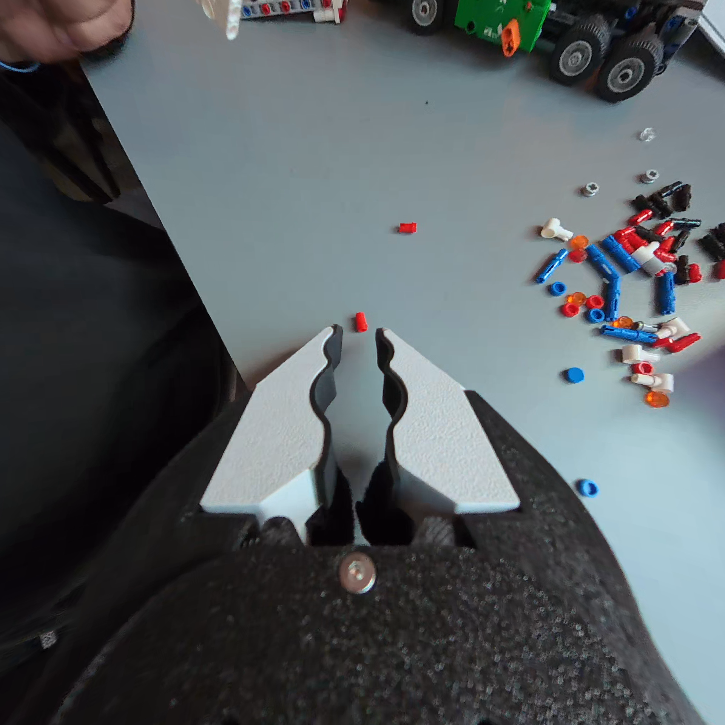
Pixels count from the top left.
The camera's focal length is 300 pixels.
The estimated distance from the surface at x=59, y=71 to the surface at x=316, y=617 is 42.2 centimeters.
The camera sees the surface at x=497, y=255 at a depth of 17.8 centimeters.
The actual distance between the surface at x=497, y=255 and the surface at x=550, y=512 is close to 15.4 centimeters.
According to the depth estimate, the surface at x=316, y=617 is 4.5 centimeters from the camera.
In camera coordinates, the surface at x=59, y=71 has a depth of 25.0 centimeters.
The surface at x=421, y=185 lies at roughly 19.3 centimeters from the camera.
